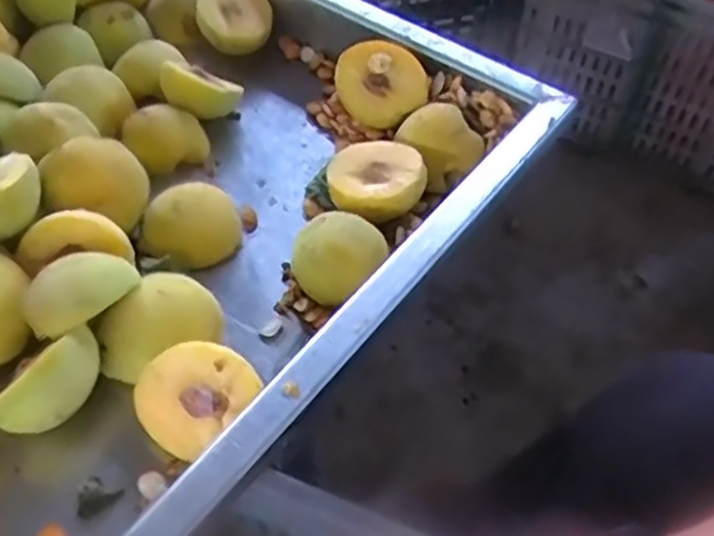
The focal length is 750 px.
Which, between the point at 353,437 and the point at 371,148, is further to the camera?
the point at 353,437

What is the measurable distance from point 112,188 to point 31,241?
0.052m

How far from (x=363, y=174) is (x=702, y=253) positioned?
0.651m

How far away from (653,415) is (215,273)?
263 mm

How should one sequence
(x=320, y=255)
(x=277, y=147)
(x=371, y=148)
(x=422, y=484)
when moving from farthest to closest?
(x=422, y=484), (x=277, y=147), (x=371, y=148), (x=320, y=255)

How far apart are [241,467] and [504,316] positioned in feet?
2.087

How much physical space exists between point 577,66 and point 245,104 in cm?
65.5

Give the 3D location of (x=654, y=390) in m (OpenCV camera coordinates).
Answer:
(0.147, 0.060, 0.363)

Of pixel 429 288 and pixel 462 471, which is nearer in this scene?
pixel 462 471

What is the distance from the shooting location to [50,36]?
546 millimetres

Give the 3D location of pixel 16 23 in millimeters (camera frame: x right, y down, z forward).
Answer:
(-253, -181, 567)

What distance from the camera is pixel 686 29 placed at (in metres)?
0.906

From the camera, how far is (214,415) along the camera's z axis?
367 millimetres

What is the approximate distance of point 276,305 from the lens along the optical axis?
1.458ft

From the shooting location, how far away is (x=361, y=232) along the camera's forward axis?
1.445ft

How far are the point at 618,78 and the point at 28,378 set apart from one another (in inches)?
35.18

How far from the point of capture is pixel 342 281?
1.398ft

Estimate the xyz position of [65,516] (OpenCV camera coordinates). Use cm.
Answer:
(-13.6, 11.6, 35.6)

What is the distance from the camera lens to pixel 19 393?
1.174ft

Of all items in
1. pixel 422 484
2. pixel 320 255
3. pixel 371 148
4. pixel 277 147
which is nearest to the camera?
pixel 320 255

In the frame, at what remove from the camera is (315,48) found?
1.968ft

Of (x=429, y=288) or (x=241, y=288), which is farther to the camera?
(x=429, y=288)

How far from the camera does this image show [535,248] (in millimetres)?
981
